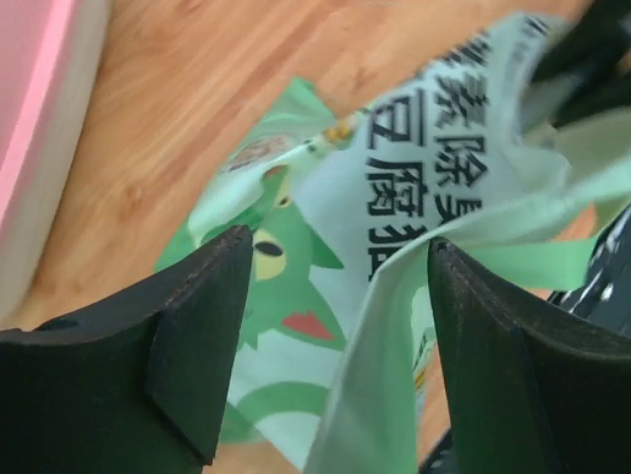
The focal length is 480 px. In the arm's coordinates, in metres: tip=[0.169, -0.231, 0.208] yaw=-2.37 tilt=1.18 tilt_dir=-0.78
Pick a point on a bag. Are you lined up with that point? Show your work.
Bag: at (345, 205)
Going straight down, the gripper lands at: (346, 270)
Offset right in the picture ~ 0.000 m
Offset up in the picture ~ 0.028 m
Picture right, in the arm's axes = (cos(yaw), sin(yaw)) = (cos(-2.37), sin(-2.37)) = (-0.717, -0.697)
Picture up, in the arm's axes = (-sin(yaw), cos(yaw)) = (0.697, -0.717)
Move = offset right * picture right + offset up * picture up = 0.000 * (-0.717, -0.697) + 0.028 * (0.697, -0.717) = (0.020, -0.020) m
Target = tip + move = (0.169, -0.231) + (0.020, -0.020) = (0.189, -0.251) m
Distance to move = sqrt(0.020**2 + (-0.020)**2) = 0.028 m
Lined up (within 0.02 m)? 0.028 >= 0.02, so no
